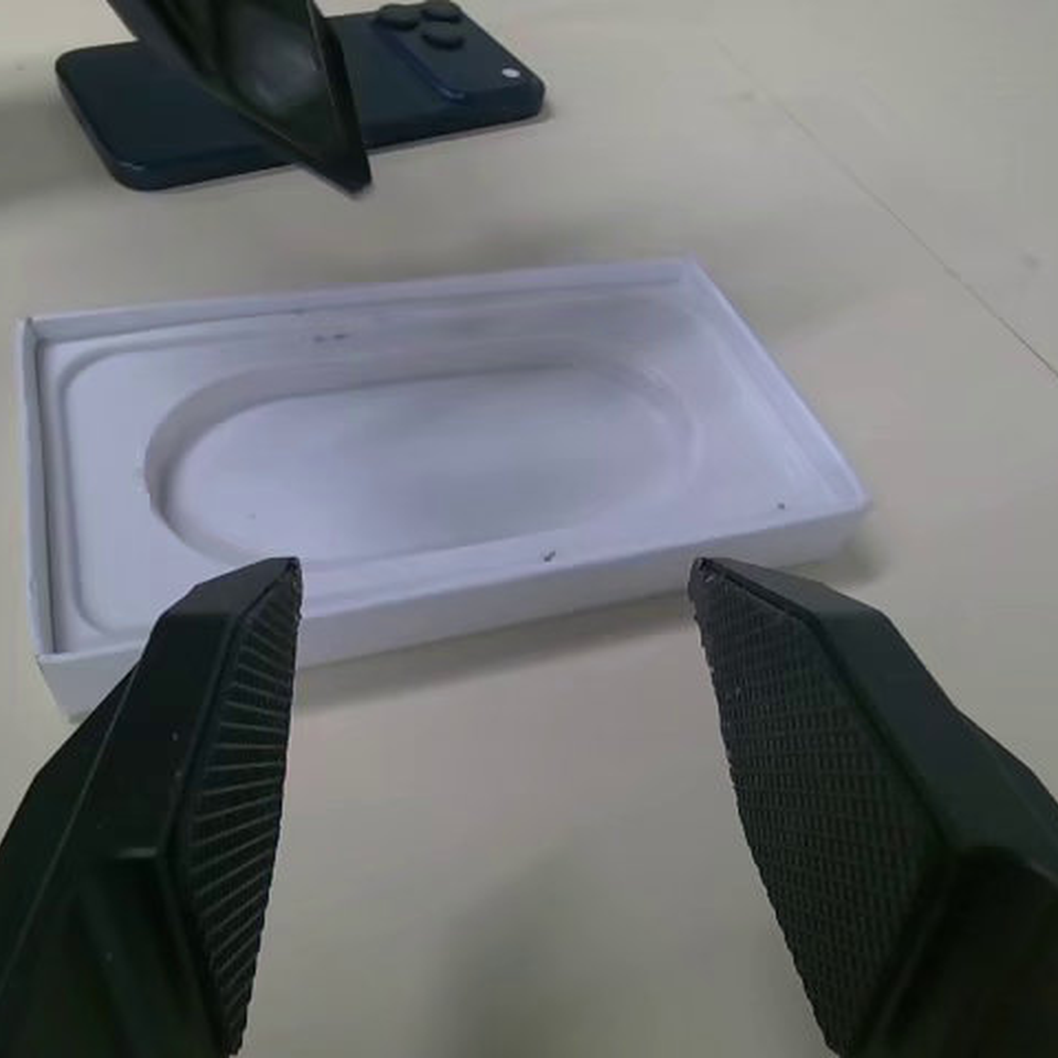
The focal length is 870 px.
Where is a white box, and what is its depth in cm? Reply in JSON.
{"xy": [479, 452], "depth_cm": 21.3}
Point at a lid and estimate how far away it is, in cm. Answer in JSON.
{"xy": [267, 56], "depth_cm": 15.3}
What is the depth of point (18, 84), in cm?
30.7
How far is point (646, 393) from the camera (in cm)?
22.9
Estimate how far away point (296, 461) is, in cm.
20.5
